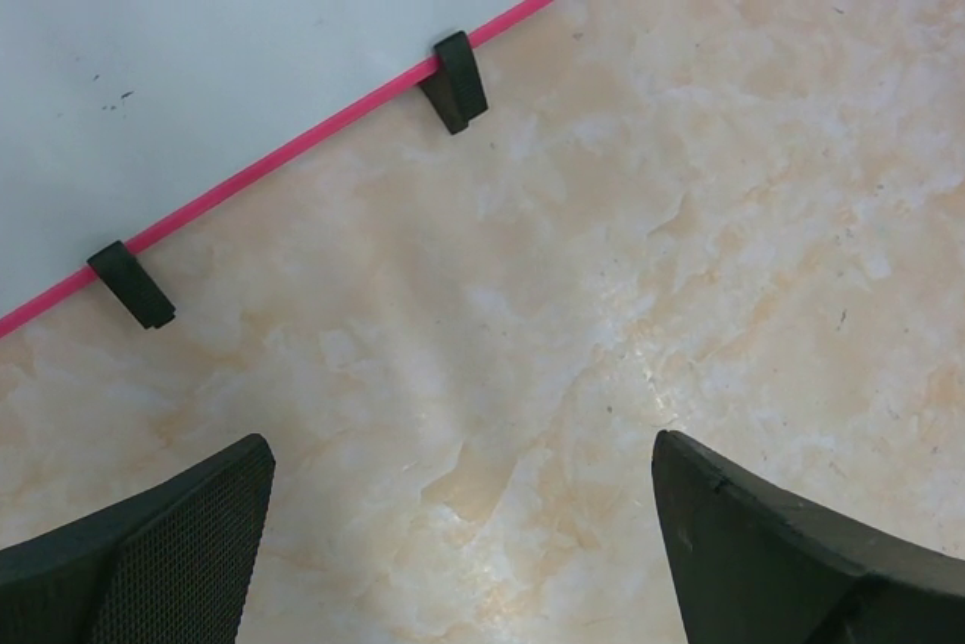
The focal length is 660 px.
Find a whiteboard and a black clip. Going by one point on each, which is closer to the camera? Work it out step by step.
Whiteboard: pixel (24, 125), depth ≈ 19.5 cm
Black clip: pixel (114, 264), depth ≈ 22.2 cm
Comparison: 19.5 < 22.2
Answer: whiteboard
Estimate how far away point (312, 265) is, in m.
0.270
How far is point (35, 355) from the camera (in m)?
0.254
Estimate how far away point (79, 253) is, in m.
0.225
